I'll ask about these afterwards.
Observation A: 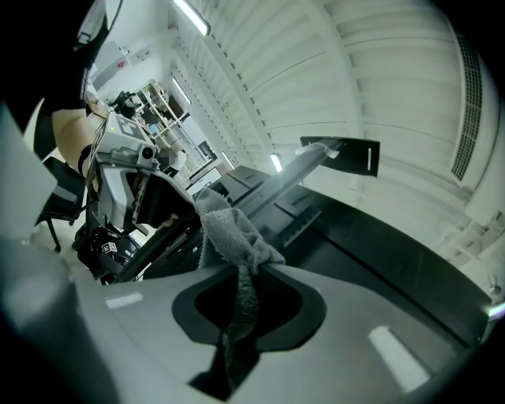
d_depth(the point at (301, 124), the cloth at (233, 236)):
1360 mm
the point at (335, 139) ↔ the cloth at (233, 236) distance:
343 mm
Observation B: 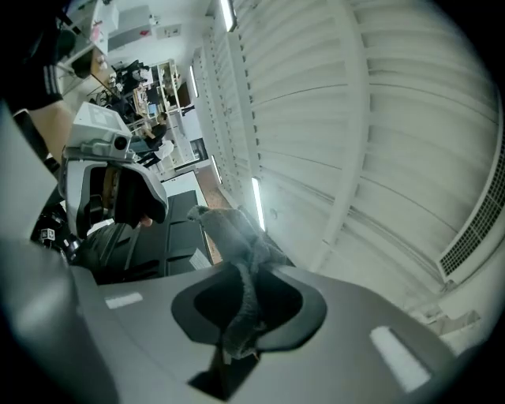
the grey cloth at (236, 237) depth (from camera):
98 mm
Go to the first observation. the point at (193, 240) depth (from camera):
243 mm
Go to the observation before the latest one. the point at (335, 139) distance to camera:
257 mm
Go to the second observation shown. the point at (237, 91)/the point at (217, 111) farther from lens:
the point at (217, 111)
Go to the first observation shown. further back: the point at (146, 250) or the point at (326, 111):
the point at (326, 111)
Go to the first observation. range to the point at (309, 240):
221 mm
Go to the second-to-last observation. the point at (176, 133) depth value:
3866 mm
